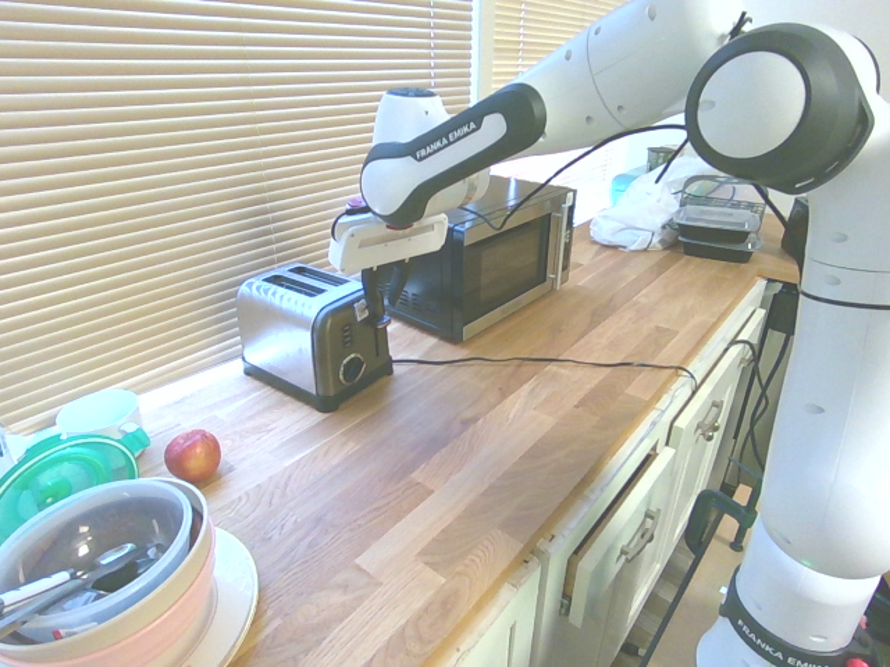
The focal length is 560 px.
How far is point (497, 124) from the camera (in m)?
0.55
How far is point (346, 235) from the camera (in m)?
0.79
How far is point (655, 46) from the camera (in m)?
0.47
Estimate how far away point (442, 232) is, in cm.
90.3
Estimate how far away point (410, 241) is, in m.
0.87
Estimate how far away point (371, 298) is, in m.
0.90
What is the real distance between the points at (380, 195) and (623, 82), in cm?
28.6
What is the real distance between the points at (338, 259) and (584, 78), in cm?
42.3
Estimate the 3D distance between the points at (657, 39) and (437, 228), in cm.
47.3
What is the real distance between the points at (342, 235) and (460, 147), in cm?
26.7
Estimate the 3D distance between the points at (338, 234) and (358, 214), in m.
0.04
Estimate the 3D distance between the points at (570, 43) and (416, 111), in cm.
24.0
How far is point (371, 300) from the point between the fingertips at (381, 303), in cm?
3.8
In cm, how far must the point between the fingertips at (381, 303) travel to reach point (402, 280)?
5.6
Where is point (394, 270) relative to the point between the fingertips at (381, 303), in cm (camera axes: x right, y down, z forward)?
2.3, -5.4, -1.9
